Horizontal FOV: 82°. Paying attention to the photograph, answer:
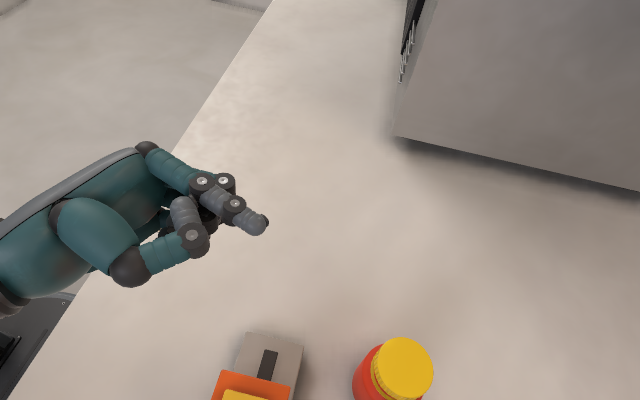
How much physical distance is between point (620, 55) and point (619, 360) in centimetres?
39.6

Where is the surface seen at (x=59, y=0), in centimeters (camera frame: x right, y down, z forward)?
(-172.0, -131.7, 243.1)

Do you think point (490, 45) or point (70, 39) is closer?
point (490, 45)

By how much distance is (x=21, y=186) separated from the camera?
5.002 ft

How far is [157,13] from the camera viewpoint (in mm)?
2476

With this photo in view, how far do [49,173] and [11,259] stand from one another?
5.636ft

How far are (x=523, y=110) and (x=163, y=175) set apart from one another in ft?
1.781

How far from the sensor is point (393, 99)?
768mm

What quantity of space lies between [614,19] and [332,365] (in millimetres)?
539

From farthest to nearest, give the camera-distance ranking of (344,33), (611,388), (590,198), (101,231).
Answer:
(344,33) > (590,198) > (611,388) > (101,231)

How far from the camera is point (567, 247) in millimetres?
583

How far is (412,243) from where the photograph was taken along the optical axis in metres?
0.553

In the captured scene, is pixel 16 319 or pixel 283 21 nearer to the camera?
pixel 283 21

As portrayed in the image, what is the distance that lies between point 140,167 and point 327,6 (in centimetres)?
91.9

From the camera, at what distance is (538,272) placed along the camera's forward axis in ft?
1.796

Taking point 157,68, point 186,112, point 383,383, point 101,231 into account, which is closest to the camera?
point 101,231

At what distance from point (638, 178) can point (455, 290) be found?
394 mm

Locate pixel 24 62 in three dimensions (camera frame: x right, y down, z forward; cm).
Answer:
(-161.1, -74.9, 200.7)

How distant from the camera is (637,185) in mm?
628

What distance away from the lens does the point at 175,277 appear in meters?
0.477

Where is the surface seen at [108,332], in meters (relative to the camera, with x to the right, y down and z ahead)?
(-0.245, 0.154, 0.427)

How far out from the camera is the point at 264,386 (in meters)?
0.302

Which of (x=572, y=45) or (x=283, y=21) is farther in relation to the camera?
(x=283, y=21)
